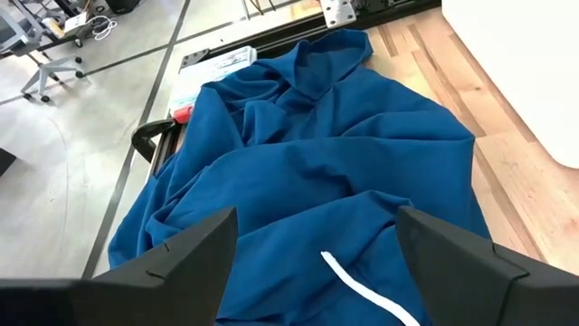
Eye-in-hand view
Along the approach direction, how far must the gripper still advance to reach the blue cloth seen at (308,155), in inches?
6.2 in
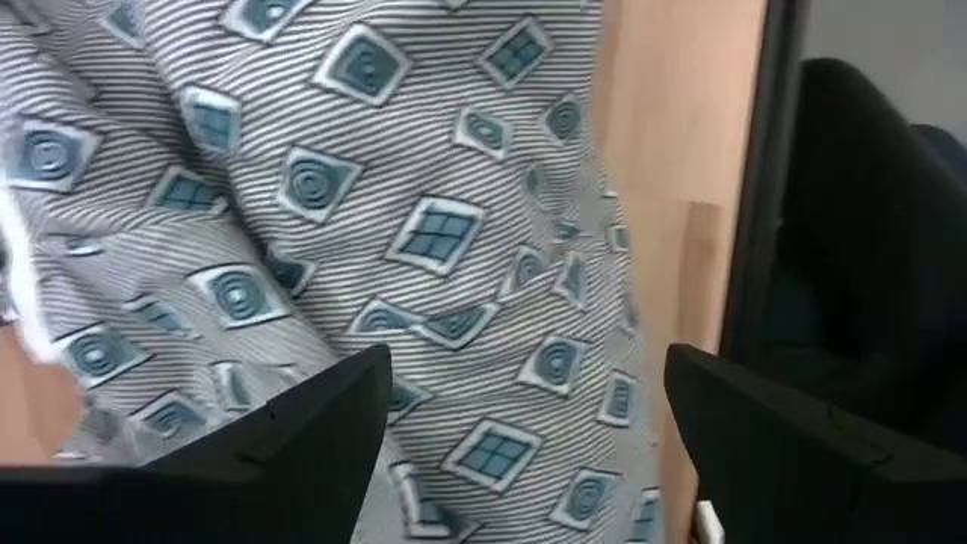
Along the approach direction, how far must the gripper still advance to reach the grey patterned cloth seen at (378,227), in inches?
0.7 in
